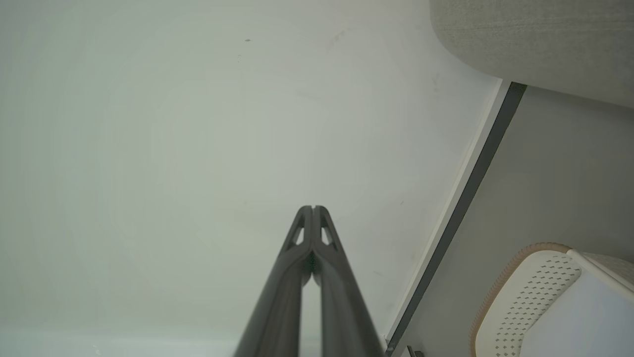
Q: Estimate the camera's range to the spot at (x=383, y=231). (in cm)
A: Approximately 70.8 cm.
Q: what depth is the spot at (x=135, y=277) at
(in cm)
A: 74.2 cm, roughly.
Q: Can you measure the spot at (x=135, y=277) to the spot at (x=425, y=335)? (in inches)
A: Approximately 38.3 in.
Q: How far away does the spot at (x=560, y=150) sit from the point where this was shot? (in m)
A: 0.442 m from the camera.
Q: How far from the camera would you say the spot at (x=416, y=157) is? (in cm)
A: Roughly 59.2 cm.
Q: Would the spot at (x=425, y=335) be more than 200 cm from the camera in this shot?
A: no
